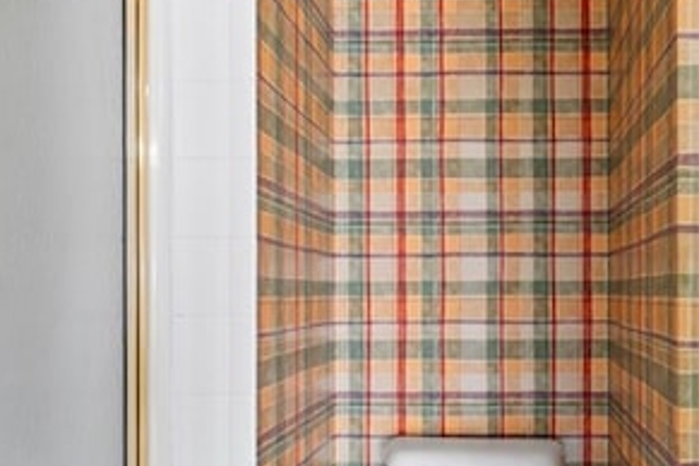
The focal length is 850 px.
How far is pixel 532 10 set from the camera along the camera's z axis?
240cm

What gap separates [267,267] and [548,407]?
987 mm

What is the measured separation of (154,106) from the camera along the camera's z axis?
1732 millimetres

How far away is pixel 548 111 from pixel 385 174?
1.62ft

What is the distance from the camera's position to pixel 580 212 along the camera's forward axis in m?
2.35

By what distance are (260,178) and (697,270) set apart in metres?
0.87

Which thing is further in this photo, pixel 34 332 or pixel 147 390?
pixel 147 390

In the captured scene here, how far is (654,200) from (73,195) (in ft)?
3.41

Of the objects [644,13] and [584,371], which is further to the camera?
[584,371]

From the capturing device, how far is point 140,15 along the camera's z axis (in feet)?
5.63

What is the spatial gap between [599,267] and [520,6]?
0.77 metres

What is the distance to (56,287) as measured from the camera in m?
1.41

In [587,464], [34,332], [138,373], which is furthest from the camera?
[587,464]

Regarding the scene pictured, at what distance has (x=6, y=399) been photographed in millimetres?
1264

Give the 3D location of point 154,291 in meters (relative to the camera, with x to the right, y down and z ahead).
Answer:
(-0.36, 0.11, 1.70)

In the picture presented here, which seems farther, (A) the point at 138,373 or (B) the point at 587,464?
(B) the point at 587,464

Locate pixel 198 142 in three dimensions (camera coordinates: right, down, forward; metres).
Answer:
(-0.29, -0.17, 1.77)

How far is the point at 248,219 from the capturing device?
174 cm

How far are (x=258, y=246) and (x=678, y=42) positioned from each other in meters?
0.88

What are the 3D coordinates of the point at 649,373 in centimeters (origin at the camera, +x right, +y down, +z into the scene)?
(62, 29, 167)

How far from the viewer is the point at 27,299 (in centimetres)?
133

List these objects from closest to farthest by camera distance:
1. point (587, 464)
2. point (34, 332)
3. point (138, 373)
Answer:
1. point (34, 332)
2. point (138, 373)
3. point (587, 464)

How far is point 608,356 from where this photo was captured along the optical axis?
230 centimetres
